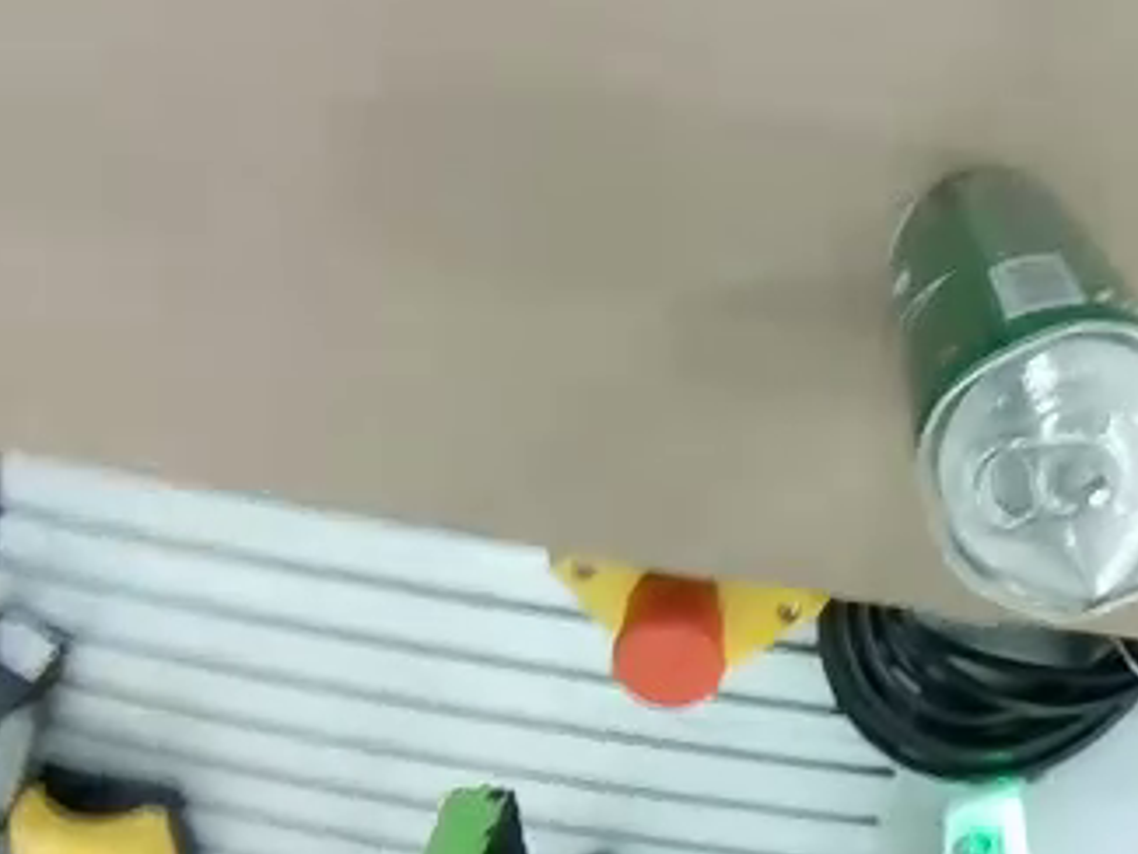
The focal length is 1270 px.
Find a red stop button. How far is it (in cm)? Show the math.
Pixel: (667, 642)
Edges: (670, 575), (670, 705)
Span in the image = 705 - 575 = 130 px
Real span ≈ 3.9 cm
Depth = focal length · real span / span in the image = 1270 · 3.9 / 130 = 38.1 cm
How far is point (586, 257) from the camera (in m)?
0.33
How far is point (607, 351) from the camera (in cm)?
33.9
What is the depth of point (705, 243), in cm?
32.2
